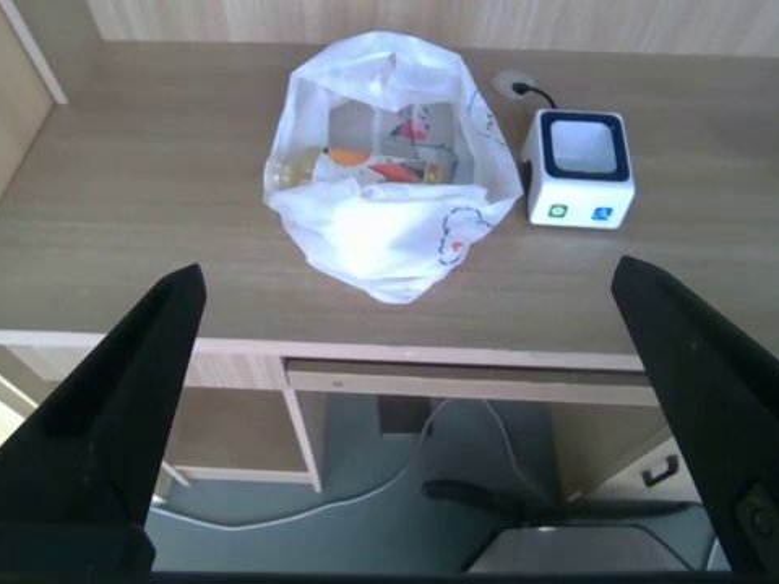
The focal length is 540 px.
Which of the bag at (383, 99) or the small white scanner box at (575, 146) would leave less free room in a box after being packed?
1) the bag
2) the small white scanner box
1) the bag
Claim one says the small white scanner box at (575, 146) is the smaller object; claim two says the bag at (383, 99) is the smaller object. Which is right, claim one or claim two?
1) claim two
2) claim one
2) claim one
